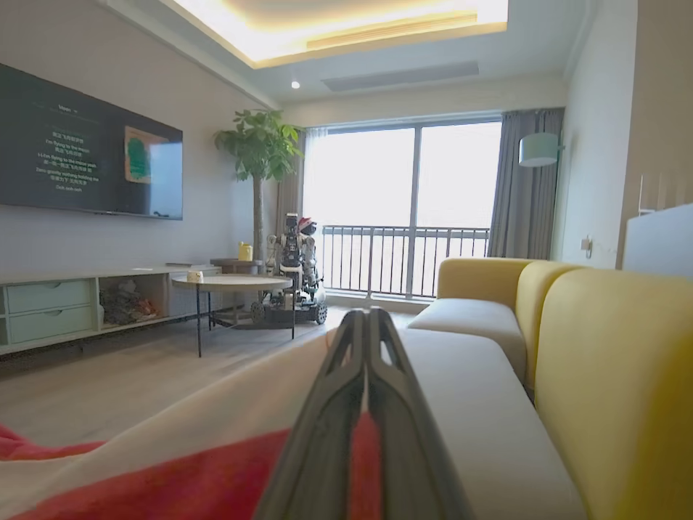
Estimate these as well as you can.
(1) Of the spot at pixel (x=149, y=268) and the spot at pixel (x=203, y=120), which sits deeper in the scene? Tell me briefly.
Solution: The spot at pixel (x=203, y=120) is the farther one.
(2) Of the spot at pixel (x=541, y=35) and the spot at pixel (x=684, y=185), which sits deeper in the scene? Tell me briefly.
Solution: The spot at pixel (x=541, y=35) is the farther one.
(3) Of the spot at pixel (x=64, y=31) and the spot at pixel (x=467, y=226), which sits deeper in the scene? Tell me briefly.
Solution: The spot at pixel (x=467, y=226) is the farther one.
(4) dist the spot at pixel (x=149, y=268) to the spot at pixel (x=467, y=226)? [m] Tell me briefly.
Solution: Somewhere around 2.88 m.
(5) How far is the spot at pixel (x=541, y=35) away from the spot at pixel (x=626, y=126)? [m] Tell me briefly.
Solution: Best guess: 1.64 m.
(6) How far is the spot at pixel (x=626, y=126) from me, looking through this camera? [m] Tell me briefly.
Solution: About 1.54 m.
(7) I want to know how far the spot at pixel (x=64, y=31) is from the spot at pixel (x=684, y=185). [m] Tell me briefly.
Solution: About 3.39 m.
